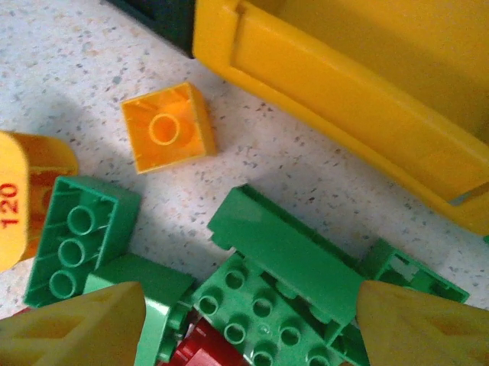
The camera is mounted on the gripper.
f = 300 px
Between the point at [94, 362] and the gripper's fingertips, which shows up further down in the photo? the point at [94, 362]
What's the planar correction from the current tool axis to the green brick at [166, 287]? 3.6 centimetres left, then 2.7 centimetres down
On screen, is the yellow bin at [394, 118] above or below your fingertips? above
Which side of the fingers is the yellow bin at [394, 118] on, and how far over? 4.4 centimetres right
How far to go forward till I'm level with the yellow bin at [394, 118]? 2.2 centimetres
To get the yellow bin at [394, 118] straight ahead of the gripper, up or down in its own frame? up
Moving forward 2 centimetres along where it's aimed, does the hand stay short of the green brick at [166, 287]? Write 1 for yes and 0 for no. 1
